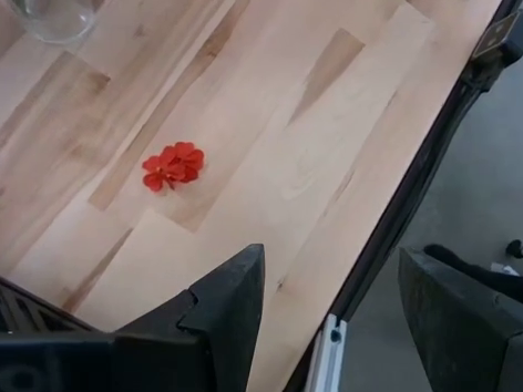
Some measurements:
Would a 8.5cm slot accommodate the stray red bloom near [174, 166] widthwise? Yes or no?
yes
